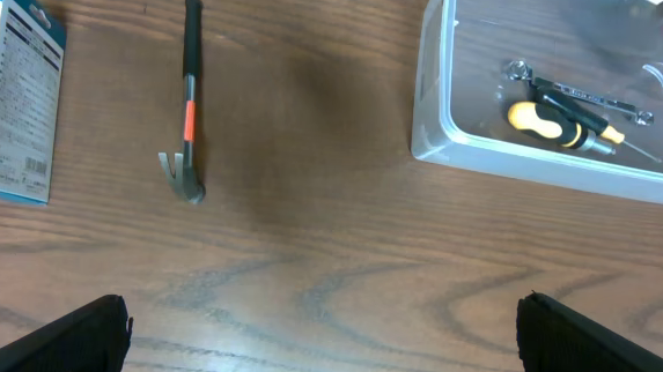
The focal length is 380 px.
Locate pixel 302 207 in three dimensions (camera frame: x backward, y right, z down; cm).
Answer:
(-32.2, -2.5, 1.8)

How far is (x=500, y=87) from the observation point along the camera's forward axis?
0.369 meters

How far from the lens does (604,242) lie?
359 mm

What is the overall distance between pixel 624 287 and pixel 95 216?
474mm

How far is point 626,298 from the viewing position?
0.351 meters

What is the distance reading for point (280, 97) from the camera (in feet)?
1.107

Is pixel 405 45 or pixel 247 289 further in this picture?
pixel 405 45

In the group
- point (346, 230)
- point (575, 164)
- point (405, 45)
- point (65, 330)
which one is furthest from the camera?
point (405, 45)

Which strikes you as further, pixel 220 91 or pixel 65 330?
pixel 220 91

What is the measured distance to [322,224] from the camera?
322mm

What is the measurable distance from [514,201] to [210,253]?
0.911 ft

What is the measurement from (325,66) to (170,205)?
18.4cm

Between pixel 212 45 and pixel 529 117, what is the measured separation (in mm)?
294

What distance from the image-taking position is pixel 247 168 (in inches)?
12.65

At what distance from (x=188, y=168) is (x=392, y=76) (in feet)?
0.668

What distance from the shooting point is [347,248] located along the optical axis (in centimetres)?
32.1

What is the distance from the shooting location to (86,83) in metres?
0.314

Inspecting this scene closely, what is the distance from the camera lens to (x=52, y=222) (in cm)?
29.1

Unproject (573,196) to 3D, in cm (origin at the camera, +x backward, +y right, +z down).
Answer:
(-36.3, 23.7, 1.1)

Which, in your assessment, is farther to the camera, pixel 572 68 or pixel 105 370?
pixel 572 68

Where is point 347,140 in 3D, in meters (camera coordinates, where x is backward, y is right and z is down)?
(-0.339, 0.015, -0.041)

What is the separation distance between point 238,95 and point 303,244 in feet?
0.469

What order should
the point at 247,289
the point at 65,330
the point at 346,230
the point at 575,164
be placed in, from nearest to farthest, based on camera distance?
the point at 65,330 < the point at 575,164 < the point at 247,289 < the point at 346,230
